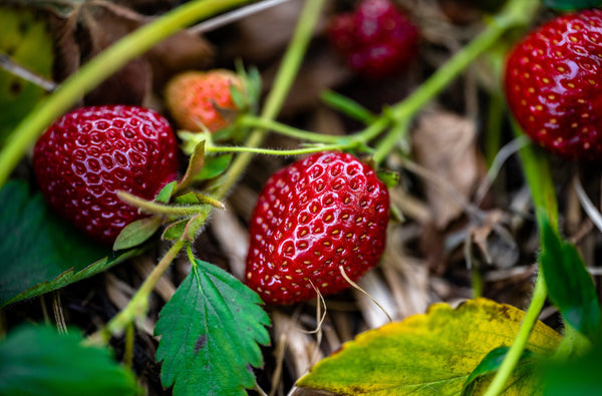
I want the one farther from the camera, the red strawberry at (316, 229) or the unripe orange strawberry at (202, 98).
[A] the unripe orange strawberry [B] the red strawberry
[A] the unripe orange strawberry
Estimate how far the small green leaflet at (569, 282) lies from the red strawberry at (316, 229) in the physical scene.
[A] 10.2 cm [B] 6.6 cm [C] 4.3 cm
[C] 4.3 cm
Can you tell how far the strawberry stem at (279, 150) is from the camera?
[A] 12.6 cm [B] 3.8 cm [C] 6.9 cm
[A] 12.6 cm
